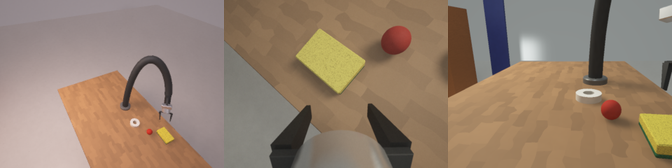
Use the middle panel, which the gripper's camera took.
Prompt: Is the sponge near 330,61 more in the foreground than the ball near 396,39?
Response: No

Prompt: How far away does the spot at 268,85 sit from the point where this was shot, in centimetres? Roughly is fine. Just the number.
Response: 95

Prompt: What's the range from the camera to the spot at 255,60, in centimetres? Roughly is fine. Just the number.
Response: 25

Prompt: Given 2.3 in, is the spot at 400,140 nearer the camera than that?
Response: No

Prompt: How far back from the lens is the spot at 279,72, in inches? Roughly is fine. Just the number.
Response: 9

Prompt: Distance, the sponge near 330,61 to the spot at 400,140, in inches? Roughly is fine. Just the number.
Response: 6

